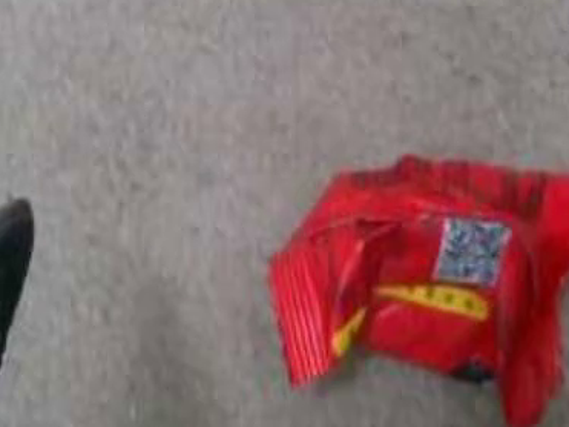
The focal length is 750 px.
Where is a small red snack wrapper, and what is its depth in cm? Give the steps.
Pixel: (427, 263)
Edge pixels: (290, 240), (558, 298)
Apparent size = √((558 - 290)² + (298 - 240)²) = 274 px
Physical size ≈ 5.2 cm
Distance from the camera = focal length × physical size / apparent size = 750 × 5.2 / 274 = 14.2 cm
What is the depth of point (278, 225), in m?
0.159
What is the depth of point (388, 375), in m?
0.151
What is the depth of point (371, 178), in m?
0.152
